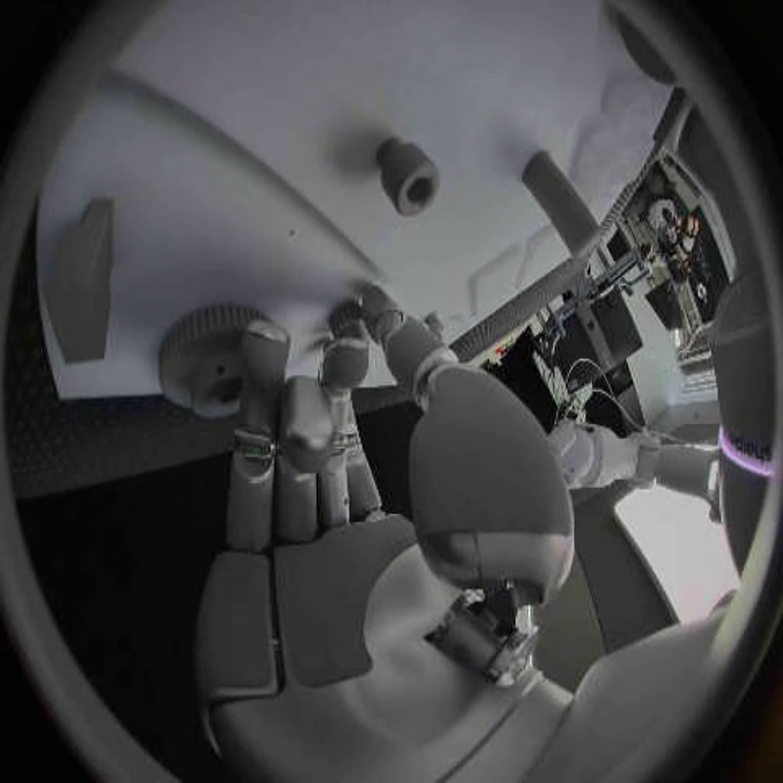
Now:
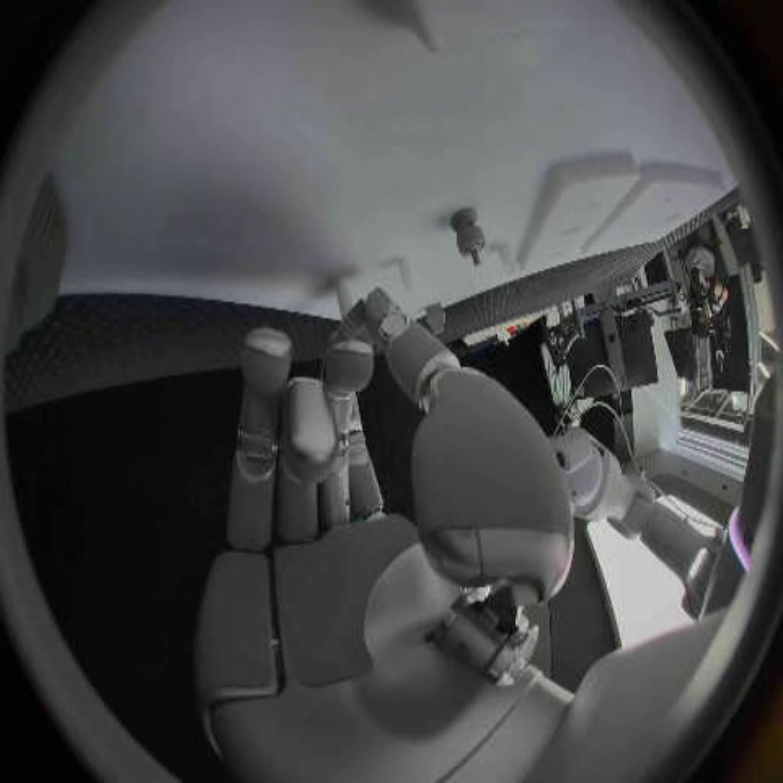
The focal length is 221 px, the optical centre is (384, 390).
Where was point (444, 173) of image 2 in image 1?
[416, 306]
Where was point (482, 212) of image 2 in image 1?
[439, 309]
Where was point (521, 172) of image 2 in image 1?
[454, 286]
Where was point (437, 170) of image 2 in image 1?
[412, 306]
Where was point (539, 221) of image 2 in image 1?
[474, 297]
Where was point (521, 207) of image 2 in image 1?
[461, 296]
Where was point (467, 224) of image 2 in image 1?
[432, 319]
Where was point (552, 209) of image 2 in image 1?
[478, 292]
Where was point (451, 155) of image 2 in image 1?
[417, 300]
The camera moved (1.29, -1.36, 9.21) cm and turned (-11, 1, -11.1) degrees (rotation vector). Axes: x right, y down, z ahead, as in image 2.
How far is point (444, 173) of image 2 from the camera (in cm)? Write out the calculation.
In image 1: (416, 306)
Lens distortion: too large to triangulate
Depth ~ 6.7 cm
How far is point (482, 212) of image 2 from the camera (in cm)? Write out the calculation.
In image 1: (439, 309)
Lens distortion: too large to triangulate
Depth ~ 9.4 cm
